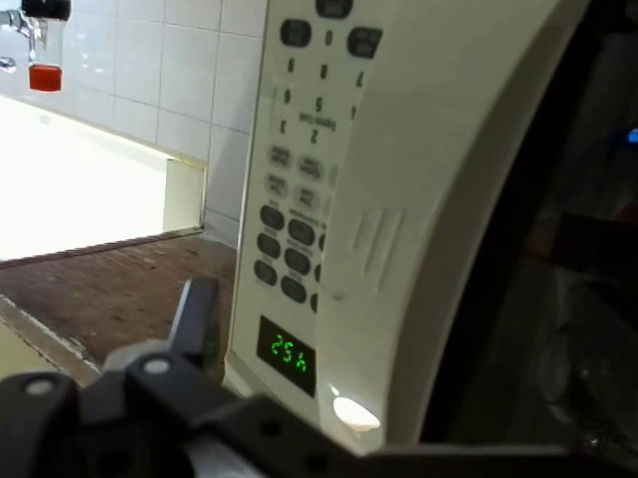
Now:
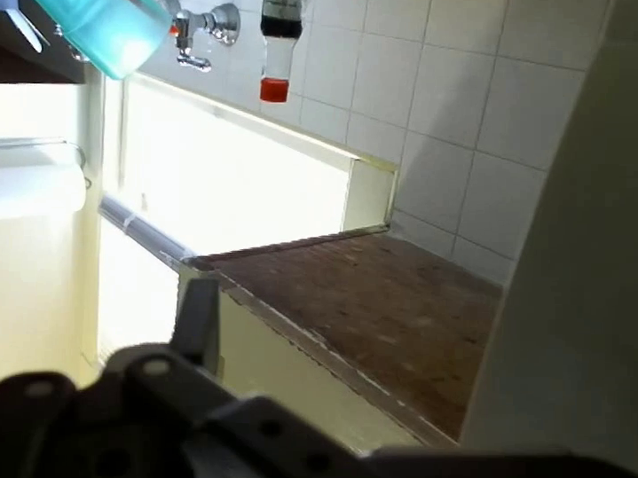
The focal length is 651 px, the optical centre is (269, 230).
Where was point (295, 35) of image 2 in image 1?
[61, 16]
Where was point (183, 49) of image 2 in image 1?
out of view
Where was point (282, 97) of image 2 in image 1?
[56, 85]
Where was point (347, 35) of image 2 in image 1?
[150, 27]
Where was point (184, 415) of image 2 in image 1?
on the gripper
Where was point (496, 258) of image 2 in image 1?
hidden
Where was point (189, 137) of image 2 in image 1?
[18, 148]
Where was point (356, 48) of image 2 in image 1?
[159, 41]
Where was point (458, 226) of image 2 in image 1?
hidden
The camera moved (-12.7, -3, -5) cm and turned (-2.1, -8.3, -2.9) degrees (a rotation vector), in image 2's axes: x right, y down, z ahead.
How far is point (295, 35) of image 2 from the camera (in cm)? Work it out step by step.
Match in image 1: (61, 16)
Lens distortion: small
Without the rotation = (61, 16) rotated by (2.1, 8.3, 2.9) degrees = (170, -11)
Parallax in x = 170 - 295 = -125 px
Pixels from centre = 170 - 269 = -99 px
Depth = (focal length * move right - pixels from centre * move ahead) / parallax = (651 * (-12.7) - (-99) * (-5)) / (-125) = (-8267.7 - 495) / (-125) = -8762.7 / (-125) = 70.1 cm
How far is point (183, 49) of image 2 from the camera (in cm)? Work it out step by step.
Match in image 1: out of view, so can't triangulate
Depth ~ 108.8 cm
